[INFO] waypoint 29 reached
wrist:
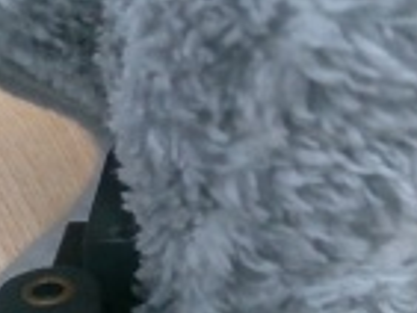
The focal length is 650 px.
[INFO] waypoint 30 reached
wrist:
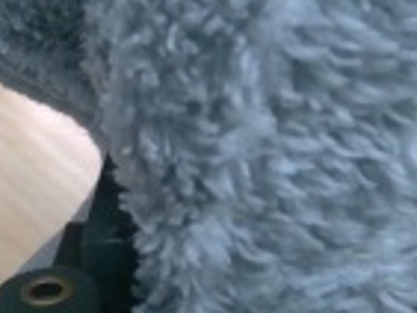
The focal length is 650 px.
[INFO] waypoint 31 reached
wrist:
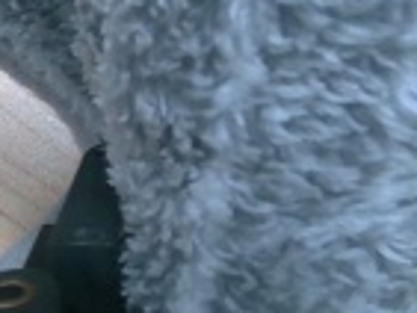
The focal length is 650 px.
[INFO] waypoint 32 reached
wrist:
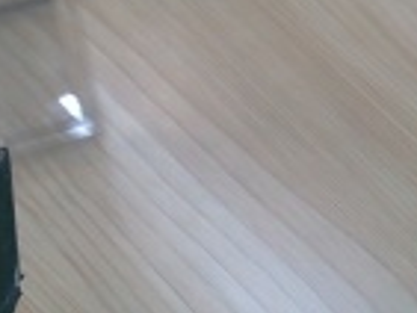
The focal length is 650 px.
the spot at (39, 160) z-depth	10 in
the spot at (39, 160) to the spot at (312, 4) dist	5 in
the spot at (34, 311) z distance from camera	8 in
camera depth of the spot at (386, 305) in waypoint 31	3 in
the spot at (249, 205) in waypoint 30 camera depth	3 in
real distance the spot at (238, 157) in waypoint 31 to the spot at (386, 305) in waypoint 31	1 in
